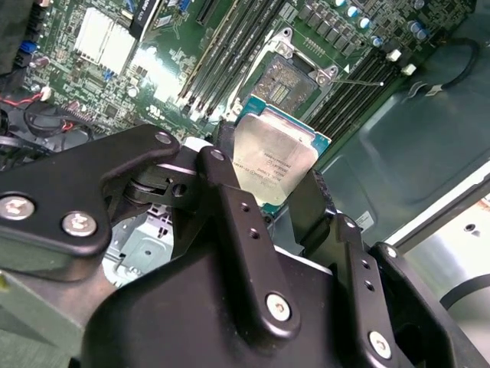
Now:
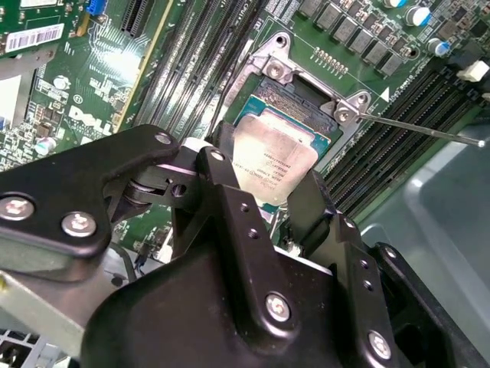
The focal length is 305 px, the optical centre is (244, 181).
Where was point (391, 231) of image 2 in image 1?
[350, 157]
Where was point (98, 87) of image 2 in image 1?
[173, 54]
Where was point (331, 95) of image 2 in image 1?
[314, 66]
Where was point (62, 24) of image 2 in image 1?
[170, 16]
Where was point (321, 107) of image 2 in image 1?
[308, 74]
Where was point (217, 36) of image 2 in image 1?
[250, 28]
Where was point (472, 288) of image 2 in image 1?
[386, 172]
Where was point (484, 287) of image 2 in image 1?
[391, 170]
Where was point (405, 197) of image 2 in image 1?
[361, 138]
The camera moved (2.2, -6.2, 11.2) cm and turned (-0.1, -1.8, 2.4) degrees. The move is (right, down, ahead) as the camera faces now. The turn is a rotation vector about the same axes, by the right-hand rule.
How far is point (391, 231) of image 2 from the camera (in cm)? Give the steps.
In image 1: (350, 157)
Lens distortion: small
With the camera's turn undone = (350, 157) rotated by (0.1, 1.8, -2.4) degrees = (360, 152)
Disparity in y = 152 - 231 = -79 px
Pixels from centre = 152 - 181 = -29 px
Depth = (focal length * move down - pixels from centre * move ahead) / disparity = (305 * (-6.2) - (-29) * 11.2) / (-79) = (-1891 - (-324.8)) / (-79) = -1566.2 / (-79) = 19.8 cm
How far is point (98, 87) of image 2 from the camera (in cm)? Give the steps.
In image 1: (173, 54)
Lens distortion: small
With the camera's turn undone = (173, 54) rotated by (0.1, 1.8, -2.4) degrees = (178, 57)
Disparity in x = 178 - 98 = 80 px
Pixels from centre = 178 - 244 = -66 px
Depth = (focal length * move right - pixels from centre * move ahead) / disparity = (305 * 2.2 - (-66) * 11.2) / 80 = (671 - (-739.2)) / 80 = 1410.2 / 80 = 17.6 cm
